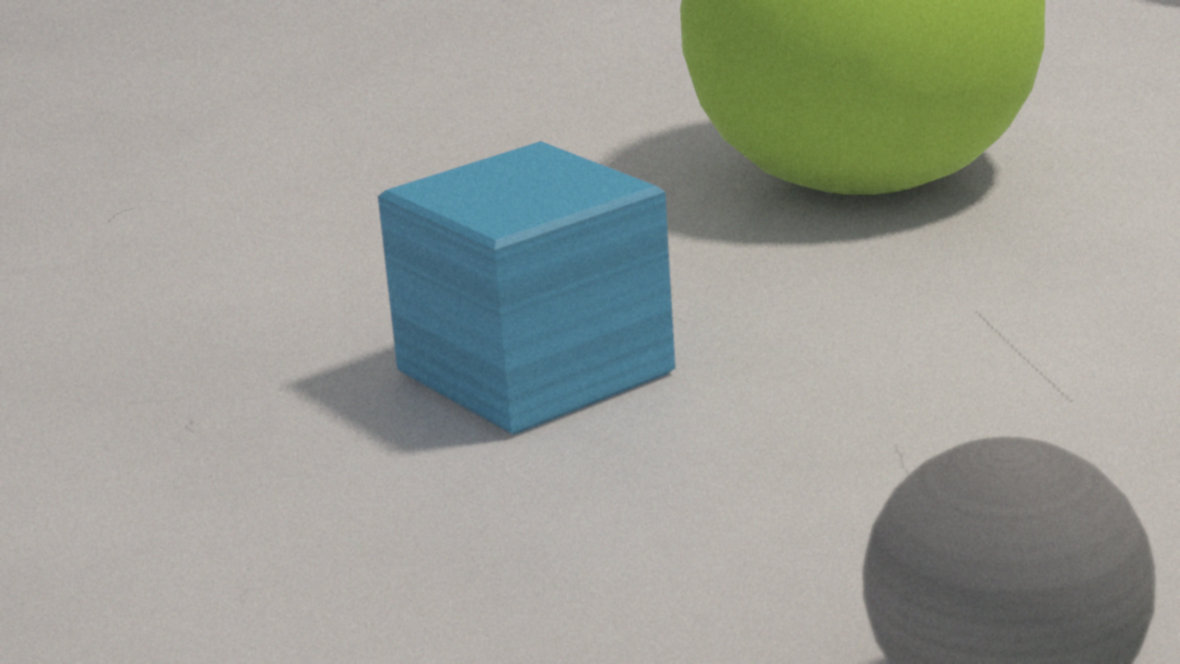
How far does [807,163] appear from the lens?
51.6cm

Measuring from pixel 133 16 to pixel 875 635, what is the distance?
1.474 ft

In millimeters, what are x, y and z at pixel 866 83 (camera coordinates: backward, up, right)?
(-498, 53, 59)

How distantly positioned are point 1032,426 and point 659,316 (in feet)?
0.25

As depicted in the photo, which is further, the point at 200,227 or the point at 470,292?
the point at 200,227

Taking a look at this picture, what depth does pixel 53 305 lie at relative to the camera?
20.18 inches

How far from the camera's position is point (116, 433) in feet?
1.48

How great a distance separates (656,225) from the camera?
44.4cm

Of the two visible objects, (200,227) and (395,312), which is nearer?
(395,312)

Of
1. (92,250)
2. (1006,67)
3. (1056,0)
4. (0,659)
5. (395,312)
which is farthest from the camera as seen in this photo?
(1056,0)

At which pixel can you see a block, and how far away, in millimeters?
(528, 283), 429 millimeters

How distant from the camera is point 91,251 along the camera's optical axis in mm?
541

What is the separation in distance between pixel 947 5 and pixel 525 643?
0.633 ft

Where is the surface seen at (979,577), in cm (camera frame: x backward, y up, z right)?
(-31.9, -3.4, 5.4)

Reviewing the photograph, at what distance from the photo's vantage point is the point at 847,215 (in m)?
0.53

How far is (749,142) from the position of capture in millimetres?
522

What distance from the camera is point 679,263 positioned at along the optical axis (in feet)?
1.68
